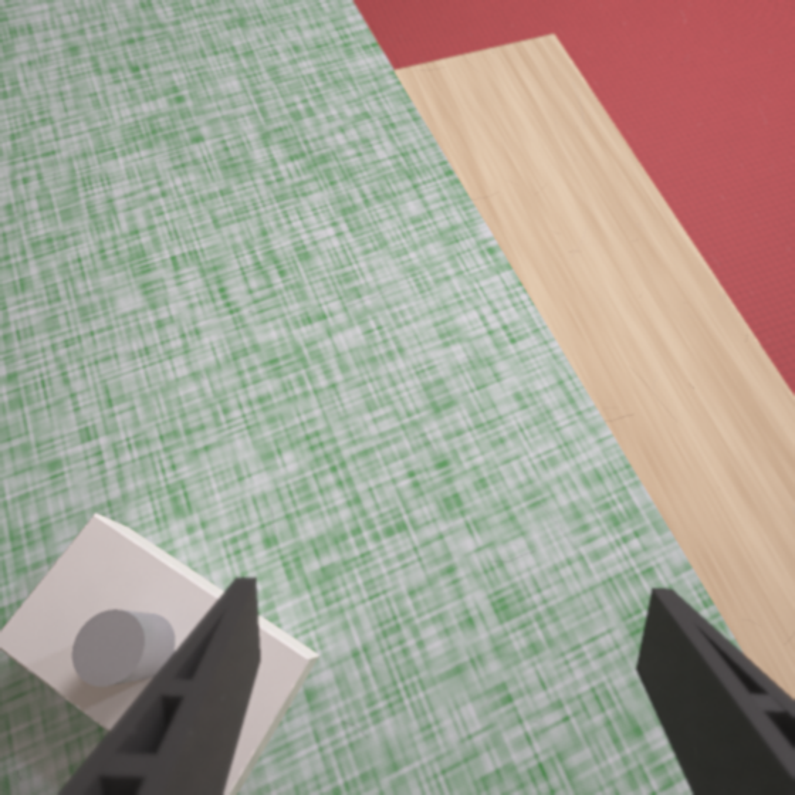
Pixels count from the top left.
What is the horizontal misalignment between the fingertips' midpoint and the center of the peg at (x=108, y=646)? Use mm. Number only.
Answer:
62
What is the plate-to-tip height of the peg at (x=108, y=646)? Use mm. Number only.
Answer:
18
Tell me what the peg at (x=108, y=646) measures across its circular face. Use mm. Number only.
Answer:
13
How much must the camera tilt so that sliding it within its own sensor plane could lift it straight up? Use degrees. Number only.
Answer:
67
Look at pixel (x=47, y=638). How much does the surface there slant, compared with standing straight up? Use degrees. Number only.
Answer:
90
